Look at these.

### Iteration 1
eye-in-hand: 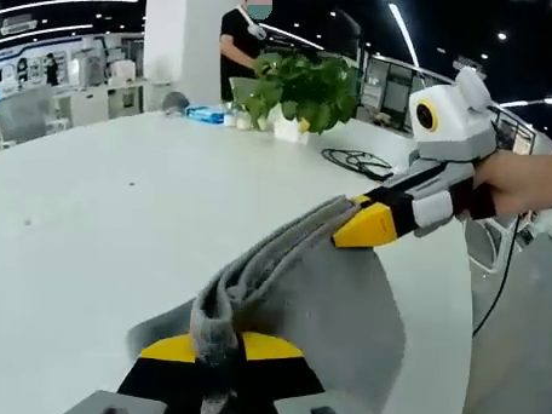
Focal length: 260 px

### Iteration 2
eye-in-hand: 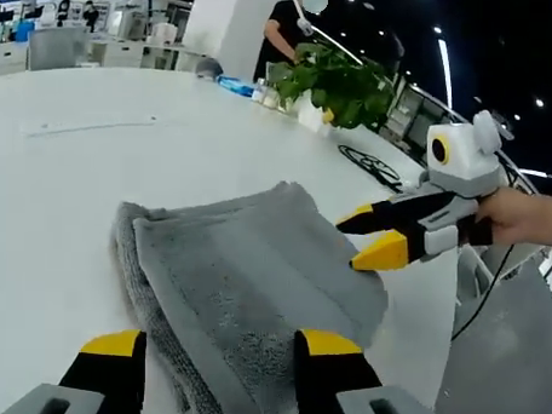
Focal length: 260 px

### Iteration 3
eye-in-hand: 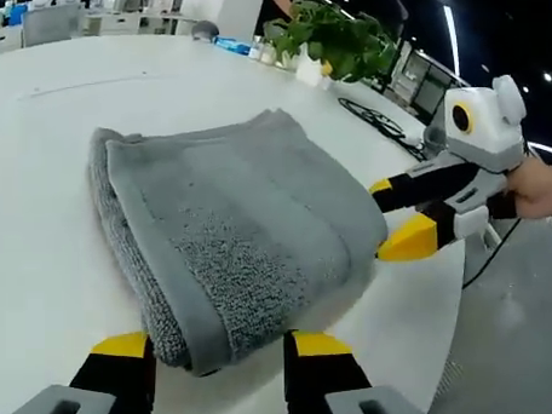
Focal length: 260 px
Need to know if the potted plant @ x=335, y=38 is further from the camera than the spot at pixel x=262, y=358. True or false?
True
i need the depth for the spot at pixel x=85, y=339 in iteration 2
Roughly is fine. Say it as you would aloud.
Eleven centimetres
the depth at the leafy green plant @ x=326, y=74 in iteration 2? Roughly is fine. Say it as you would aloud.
Sixty-six centimetres
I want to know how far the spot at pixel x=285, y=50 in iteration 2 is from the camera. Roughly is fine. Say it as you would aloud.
One hundred forty-two centimetres
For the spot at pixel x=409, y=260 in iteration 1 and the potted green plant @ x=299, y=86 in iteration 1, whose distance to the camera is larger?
The potted green plant @ x=299, y=86 in iteration 1
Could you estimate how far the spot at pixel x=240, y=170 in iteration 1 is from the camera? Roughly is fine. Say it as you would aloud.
Fifty-four centimetres
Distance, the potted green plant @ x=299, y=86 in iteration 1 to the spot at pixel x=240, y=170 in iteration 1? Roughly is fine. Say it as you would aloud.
Thirty-two centimetres
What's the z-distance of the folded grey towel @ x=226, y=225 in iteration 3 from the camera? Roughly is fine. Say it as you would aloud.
Fourteen centimetres
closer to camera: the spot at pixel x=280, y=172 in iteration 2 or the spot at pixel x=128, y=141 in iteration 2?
The spot at pixel x=128, y=141 in iteration 2
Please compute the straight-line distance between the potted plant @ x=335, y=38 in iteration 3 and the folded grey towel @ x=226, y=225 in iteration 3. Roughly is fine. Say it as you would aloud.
Seventy centimetres
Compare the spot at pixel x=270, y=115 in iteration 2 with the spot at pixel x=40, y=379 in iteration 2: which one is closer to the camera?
The spot at pixel x=40, y=379 in iteration 2
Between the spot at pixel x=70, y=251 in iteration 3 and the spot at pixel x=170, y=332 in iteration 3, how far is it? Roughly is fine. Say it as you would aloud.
Nine centimetres
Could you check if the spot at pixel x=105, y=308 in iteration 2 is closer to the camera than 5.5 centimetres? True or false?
False
